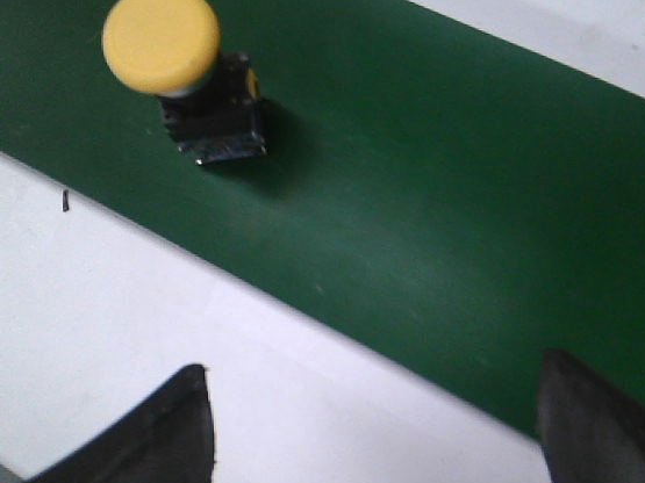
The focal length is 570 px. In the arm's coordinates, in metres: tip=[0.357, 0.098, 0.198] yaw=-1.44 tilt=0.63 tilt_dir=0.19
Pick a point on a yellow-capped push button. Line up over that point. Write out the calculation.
Yellow-capped push button: pixel (160, 31)
Where the gripper would land: (397, 402)
Offset right in the image ≈ -0.074 m
Offset up in the image ≈ 0.123 m
Image right, in the arm's axes = (cos(yaw), sin(yaw)) = (cos(-1.44), sin(-1.44)) = (0.130, -0.991)
Image up, in the arm's axes = (-sin(yaw), cos(yaw)) = (0.991, 0.130)
Move = offset right × image right + offset up × image up = -0.074 × (0.130, -0.991) + 0.123 × (0.991, 0.130) = (0.112, 0.089) m
Goal = tip + move = (0.357, 0.098) + (0.112, 0.089) = (0.469, 0.187) m
Length of the move = √(0.112² + 0.089²) = 0.143 m
Already lined up (within 0.02 m)? 0.143 ≥ 0.02, so no
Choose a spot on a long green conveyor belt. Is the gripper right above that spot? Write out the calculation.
Long green conveyor belt: pixel (463, 201)
Where the gripper would land: (397, 402)
Offset right in the image ≈ 0.032 m
Offset up in the image ≈ 0.083 m
Image right, in the arm's axes = (cos(yaw), sin(yaw)) = (cos(-1.44), sin(-1.44)) = (0.130, -0.991)
Image up, in the arm's axes = (-sin(yaw), cos(yaw)) = (0.991, 0.130)
Move = offset right × image right + offset up × image up = 0.032 × (0.130, -0.991) + 0.083 × (0.991, 0.130) = (0.086, -0.021) m
Goal = tip + move = (0.357, 0.098) + (0.086, -0.021) = (0.443, 0.077) m
Length of the move = √(0.086² + (-0.021)²) = 0.089 m
Lined up (within 0.02 m)? 0.089 ≥ 0.02, so no
